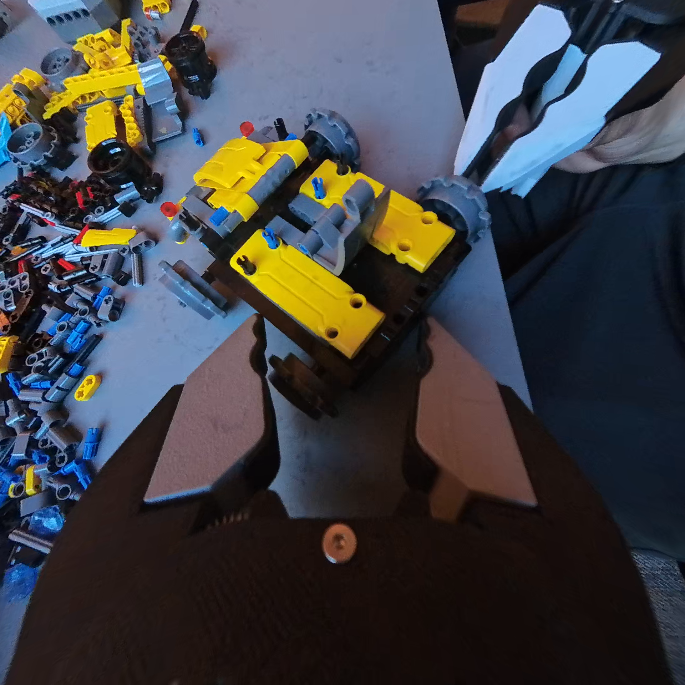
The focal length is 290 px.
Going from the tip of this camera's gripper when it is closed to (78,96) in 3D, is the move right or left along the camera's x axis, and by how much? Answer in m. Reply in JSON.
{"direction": "left", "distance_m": 0.214}

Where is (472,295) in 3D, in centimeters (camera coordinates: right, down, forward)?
(6.9, -2.5, 15.3)

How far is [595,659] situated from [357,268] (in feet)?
0.40

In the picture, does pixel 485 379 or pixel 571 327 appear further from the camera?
pixel 571 327

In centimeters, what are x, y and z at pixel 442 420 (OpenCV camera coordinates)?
(2.7, 2.1, 7.8)

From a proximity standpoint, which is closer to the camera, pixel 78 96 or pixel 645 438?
pixel 645 438

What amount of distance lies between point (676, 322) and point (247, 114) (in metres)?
0.34

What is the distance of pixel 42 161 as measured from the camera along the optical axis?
0.22 meters

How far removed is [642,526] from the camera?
195mm

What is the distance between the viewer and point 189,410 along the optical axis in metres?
0.08

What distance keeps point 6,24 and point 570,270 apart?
0.58 meters

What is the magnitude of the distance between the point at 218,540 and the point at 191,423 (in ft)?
0.11

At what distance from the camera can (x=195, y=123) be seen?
0.22 meters

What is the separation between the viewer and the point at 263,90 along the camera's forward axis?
0.22m

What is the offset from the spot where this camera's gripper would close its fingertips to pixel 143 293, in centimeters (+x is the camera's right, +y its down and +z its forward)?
(-12.6, -1.6, 3.0)

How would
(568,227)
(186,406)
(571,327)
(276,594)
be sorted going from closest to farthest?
1. (276,594)
2. (186,406)
3. (571,327)
4. (568,227)

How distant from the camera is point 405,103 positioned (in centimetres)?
19.5

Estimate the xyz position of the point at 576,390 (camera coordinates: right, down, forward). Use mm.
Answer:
(166, 34, 204)

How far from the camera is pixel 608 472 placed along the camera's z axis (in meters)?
0.20

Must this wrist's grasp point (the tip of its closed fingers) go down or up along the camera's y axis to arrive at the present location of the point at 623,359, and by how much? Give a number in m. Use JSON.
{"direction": "down", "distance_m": 0.027}

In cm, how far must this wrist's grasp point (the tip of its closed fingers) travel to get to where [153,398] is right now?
11.6

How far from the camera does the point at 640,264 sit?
0.22 m

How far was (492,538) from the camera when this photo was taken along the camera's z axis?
0.05 metres

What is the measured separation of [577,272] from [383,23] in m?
0.24

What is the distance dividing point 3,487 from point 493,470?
0.775ft

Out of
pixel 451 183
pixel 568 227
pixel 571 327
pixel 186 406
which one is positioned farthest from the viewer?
pixel 568 227
